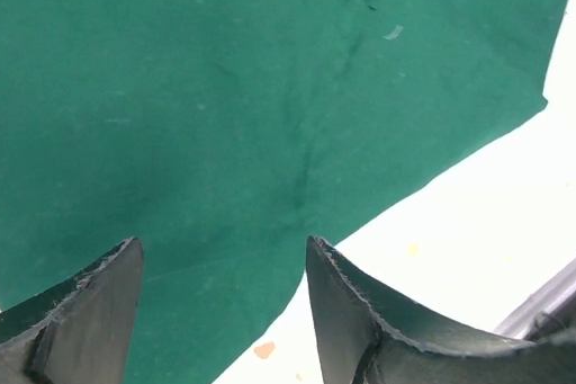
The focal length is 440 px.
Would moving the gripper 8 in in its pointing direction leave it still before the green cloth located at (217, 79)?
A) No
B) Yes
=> A
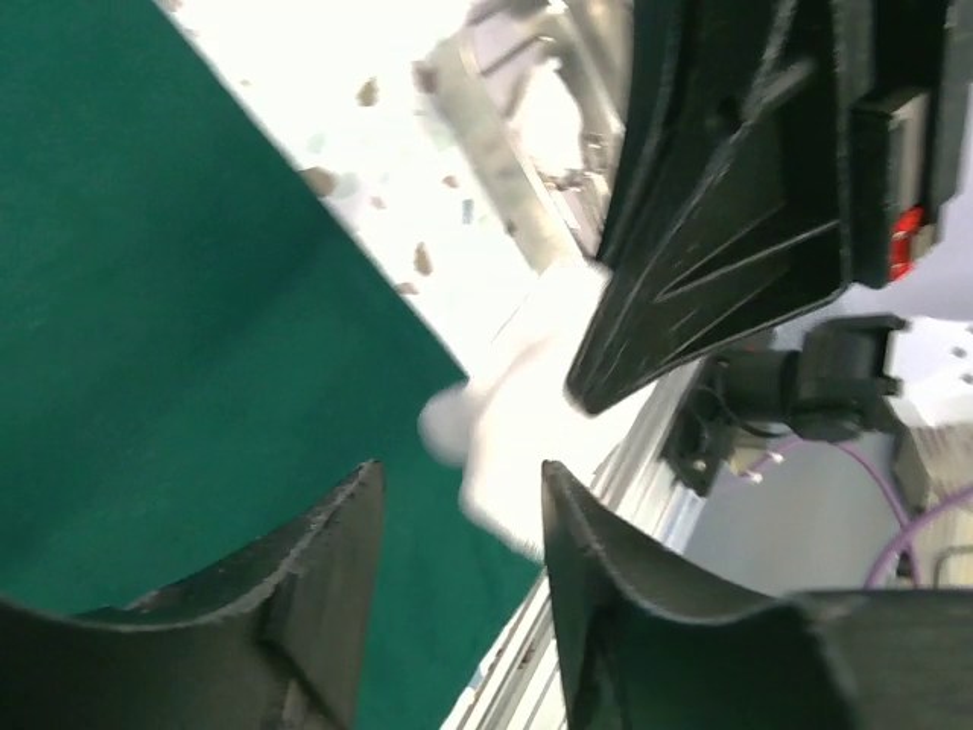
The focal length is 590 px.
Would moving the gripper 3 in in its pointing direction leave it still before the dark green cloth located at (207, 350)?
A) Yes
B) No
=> A
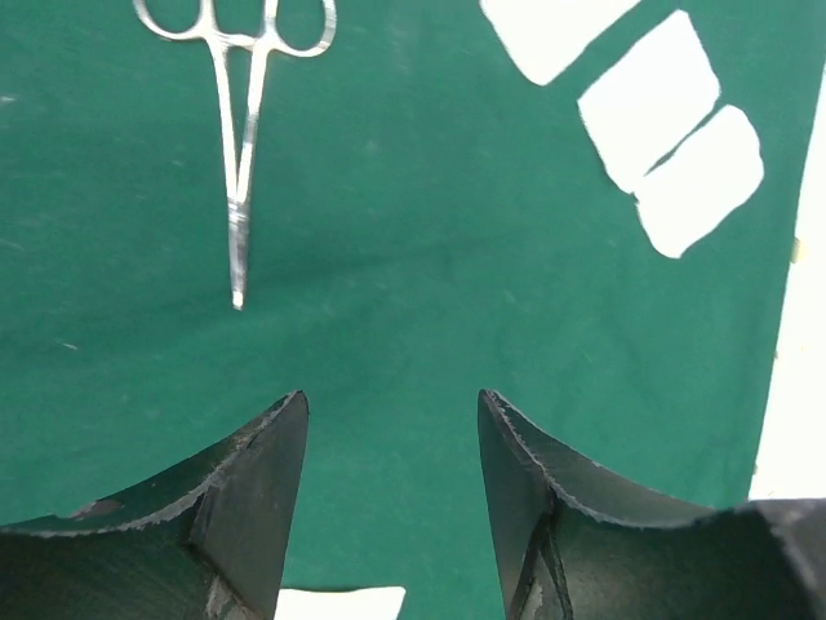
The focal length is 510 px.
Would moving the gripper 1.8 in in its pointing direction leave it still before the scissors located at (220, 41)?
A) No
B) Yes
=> B
